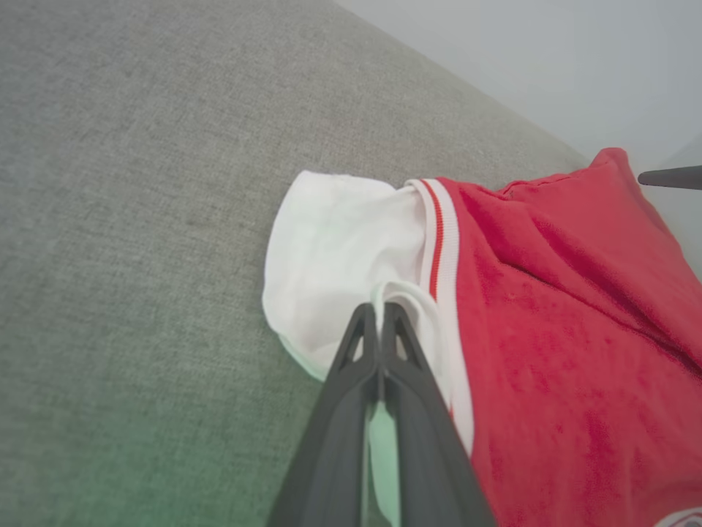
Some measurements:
1. Depth reading at the point at (202, 337)? Reply in plain English.
Judging by eye, the point at (202, 337) is 11.5 cm from the camera.
2. which is deeper the point at (182, 78) or the point at (213, 399)
Reply in plain English.
Checking the point at (182, 78) against the point at (213, 399), the farther from the camera turns out to be the point at (182, 78).
3. is the camera less than 20 cm away from the point at (138, 57)
Reply YES or NO.
YES
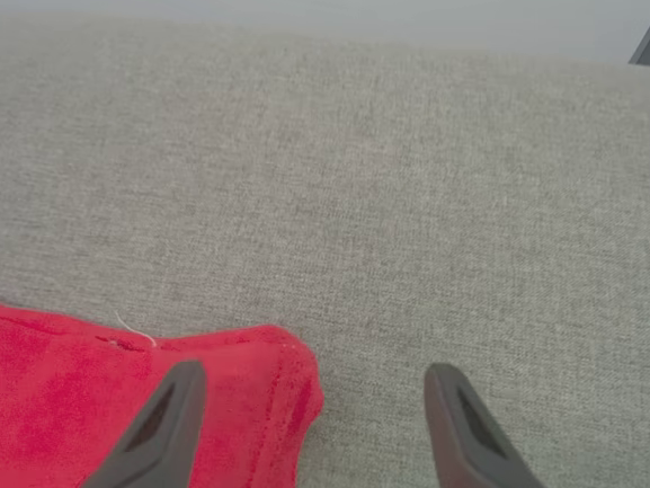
4. Depth reading at the point at (571, 355)? Reply in plain English.
Judging by eye, the point at (571, 355) is 18.8 cm from the camera.
5. which is deeper the point at (172, 293) or the point at (171, 80)
Reply in plain English.
Checking the point at (172, 293) against the point at (171, 80), the farther from the camera turns out to be the point at (171, 80).
6. is the camera less than 50 cm away from the point at (112, 194)
Reply YES or NO.
YES
